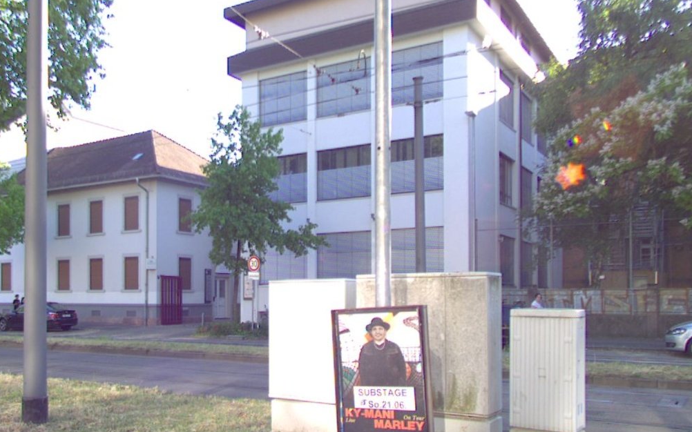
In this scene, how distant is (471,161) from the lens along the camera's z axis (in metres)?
29.2

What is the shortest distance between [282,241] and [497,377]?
72.8ft

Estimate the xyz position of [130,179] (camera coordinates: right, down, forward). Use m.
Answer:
(-11.65, -2.01, 36.30)

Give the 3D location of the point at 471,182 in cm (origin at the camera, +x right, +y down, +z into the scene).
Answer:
(492, -126, 2908)

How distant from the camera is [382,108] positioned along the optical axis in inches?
191

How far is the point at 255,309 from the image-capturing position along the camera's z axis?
32422 millimetres

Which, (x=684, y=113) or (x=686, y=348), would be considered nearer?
(x=686, y=348)

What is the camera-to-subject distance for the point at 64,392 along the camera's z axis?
8.85 meters

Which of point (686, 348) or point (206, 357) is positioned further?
point (686, 348)

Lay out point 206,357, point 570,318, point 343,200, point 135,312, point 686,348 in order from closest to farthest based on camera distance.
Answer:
point 570,318 → point 206,357 → point 686,348 → point 343,200 → point 135,312

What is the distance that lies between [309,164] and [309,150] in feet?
2.17

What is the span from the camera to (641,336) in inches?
1007

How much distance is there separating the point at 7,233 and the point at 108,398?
30068 mm

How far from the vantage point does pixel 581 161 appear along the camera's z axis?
29000mm

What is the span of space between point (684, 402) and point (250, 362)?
903 centimetres

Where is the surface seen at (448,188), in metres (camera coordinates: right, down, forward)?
(4.02, -1.05, 28.95)

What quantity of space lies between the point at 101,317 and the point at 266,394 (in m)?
29.1

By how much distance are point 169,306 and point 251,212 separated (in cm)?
1223

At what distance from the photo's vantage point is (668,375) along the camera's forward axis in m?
12.9

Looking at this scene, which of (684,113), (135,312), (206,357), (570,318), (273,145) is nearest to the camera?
(570,318)

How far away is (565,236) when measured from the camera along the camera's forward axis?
90.0ft

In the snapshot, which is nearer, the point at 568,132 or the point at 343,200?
the point at 568,132

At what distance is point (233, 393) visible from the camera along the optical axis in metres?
11.1
